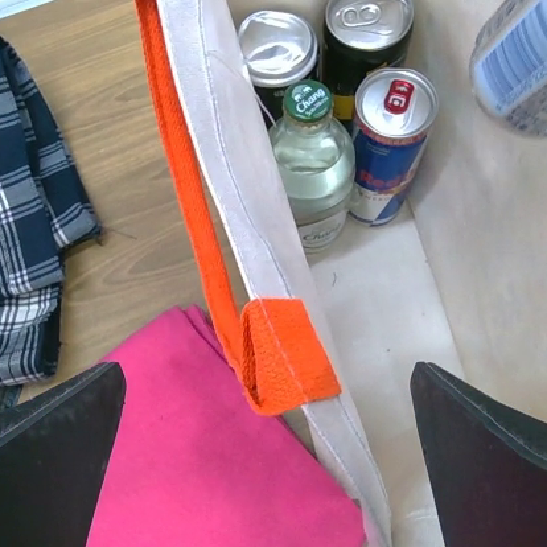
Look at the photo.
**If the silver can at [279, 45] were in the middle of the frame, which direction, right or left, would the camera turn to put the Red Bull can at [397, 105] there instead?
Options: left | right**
right

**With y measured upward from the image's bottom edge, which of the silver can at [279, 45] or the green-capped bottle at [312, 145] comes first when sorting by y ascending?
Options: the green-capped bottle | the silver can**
the green-capped bottle

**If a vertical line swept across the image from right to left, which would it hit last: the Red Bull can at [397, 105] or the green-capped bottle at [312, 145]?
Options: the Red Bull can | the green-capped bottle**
the green-capped bottle

